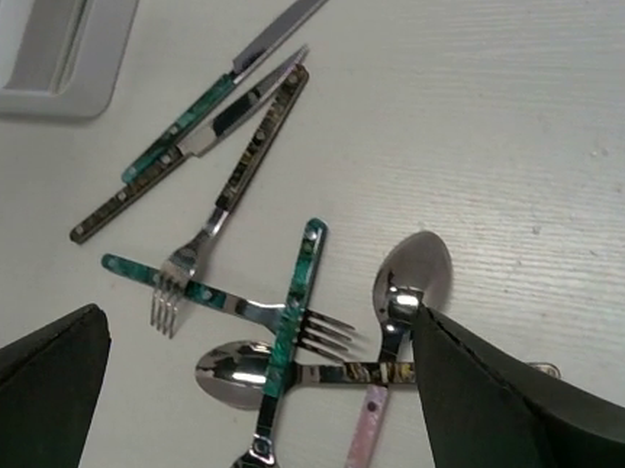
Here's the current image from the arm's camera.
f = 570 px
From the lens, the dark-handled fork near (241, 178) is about 39 centimetres away.
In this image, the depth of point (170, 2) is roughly 47 centimetres.
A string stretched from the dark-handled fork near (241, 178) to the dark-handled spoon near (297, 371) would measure 14 centimetres.
